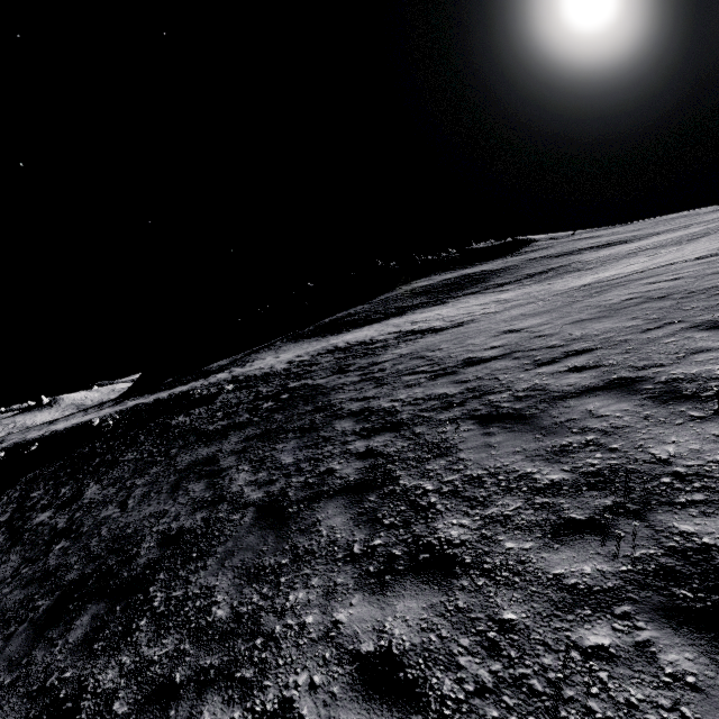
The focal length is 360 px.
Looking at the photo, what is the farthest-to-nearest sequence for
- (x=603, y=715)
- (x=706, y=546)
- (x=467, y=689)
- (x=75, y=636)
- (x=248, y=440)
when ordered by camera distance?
1. (x=248, y=440)
2. (x=75, y=636)
3. (x=706, y=546)
4. (x=467, y=689)
5. (x=603, y=715)

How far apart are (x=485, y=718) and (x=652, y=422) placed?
3640 millimetres

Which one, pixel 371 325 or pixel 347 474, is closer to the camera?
pixel 347 474

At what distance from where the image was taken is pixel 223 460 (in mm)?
10930

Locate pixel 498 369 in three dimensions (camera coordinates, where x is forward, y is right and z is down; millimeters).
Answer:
(8469, 3268, 225)

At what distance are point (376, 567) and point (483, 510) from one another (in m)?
1.30

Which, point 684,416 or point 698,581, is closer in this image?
point 698,581

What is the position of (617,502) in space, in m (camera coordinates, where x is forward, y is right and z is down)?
(3.29, 2.36, 1.31)

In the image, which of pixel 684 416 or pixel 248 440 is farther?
pixel 248 440

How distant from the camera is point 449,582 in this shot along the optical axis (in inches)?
126

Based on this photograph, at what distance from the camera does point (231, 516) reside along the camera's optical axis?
670 centimetres

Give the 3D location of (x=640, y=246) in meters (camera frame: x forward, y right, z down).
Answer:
(30.75, 24.07, -9.66)

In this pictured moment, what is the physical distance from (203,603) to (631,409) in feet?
19.6

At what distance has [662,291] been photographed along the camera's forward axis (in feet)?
32.6

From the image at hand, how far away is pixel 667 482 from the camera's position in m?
3.27

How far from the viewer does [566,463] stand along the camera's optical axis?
4137 mm

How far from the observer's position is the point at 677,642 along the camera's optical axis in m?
2.11

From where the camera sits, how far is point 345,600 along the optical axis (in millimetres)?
3518

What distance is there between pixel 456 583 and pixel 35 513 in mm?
19199

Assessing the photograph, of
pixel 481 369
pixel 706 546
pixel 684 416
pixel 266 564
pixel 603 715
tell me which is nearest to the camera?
pixel 603 715

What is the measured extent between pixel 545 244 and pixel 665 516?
80747 mm

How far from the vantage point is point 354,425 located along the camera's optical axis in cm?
873

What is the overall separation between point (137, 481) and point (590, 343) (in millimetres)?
14964
